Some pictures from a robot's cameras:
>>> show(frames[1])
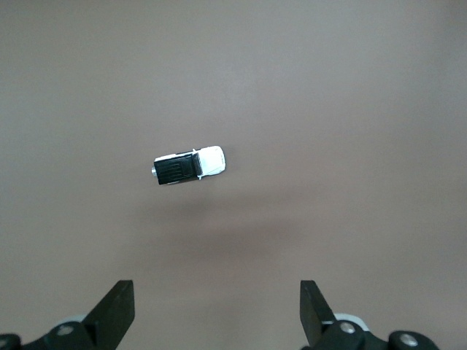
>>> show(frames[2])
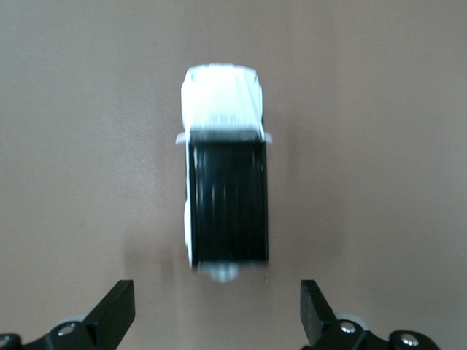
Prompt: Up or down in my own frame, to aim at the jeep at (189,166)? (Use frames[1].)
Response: Up

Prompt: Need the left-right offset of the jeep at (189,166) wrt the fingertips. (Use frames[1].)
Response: 2.8 inches to the left

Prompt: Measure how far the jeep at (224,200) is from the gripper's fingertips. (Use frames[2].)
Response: Approximately 2.3 inches

